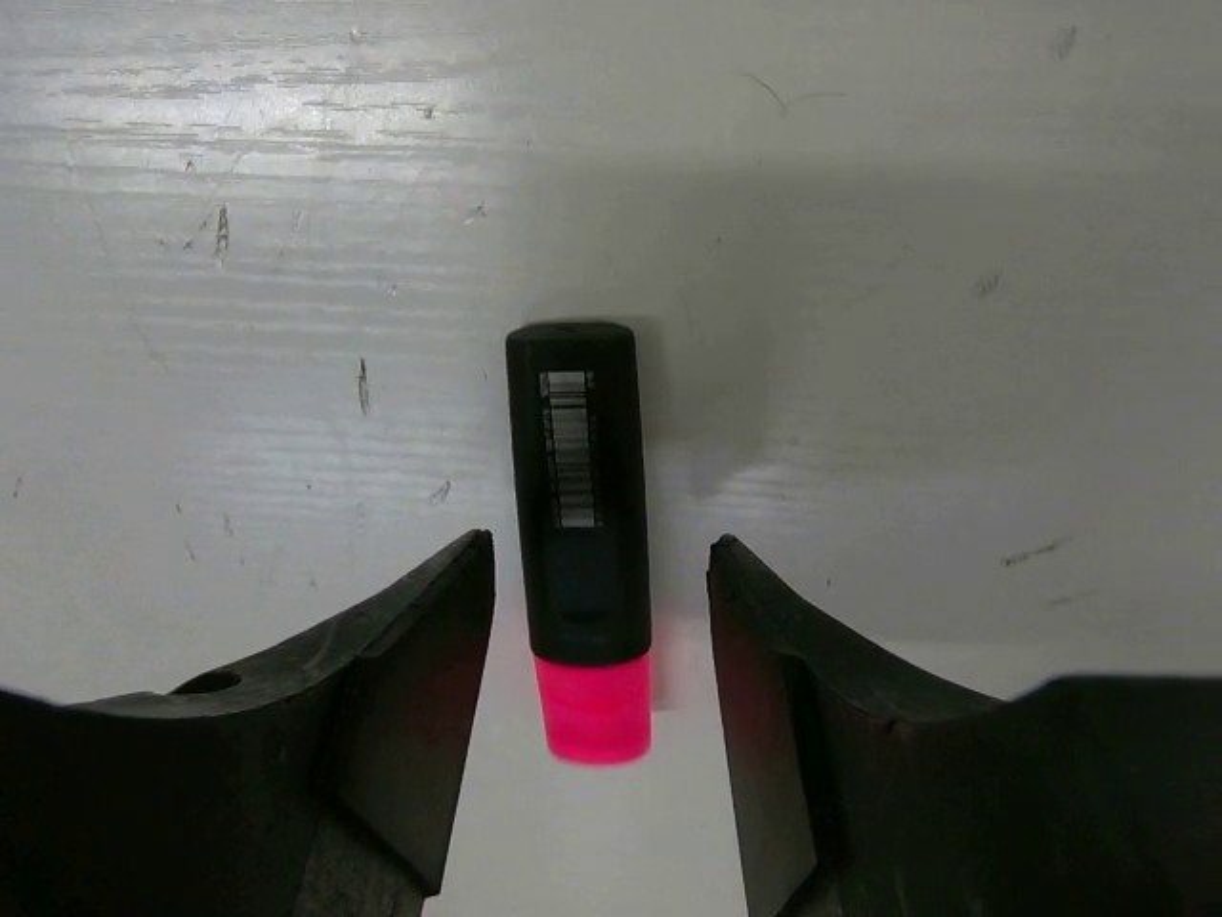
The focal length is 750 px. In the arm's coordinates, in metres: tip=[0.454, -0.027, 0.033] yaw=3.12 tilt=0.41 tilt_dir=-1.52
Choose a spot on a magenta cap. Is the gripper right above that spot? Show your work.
Magenta cap: at (596, 705)
Going straight down, the gripper lands at: (598, 547)
Error right in the image ≈ -0.001 m
Error up in the image ≈ -0.042 m
Image right, in the arm's axes = (cos(yaw), sin(yaw)) = (cos(3.12), sin(3.12)) = (-1.000, 0.022)
Image up, in the arm's axes = (-sin(yaw), cos(yaw)) = (-0.022, -1.000)
Move = error right * image right + error up * image up = -0.001 * (-1.000, 0.022) + (-0.042) * (-0.022, -1.000) = (0.002, 0.042) m
New position = tip + move = (0.454, -0.027) + (0.002, 0.042) = (0.456, 0.015) m
Length of the move = sqrt(0.002^2 + 0.042^2) = 0.042 m
Lined up (within 0.02 m)? 0.042 >= 0.02, so no
